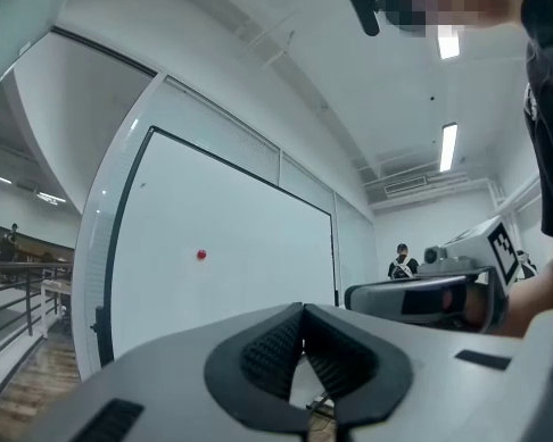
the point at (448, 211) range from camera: 2.76 m
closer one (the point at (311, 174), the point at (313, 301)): The point at (313, 301)
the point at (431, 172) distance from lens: 2.80 m
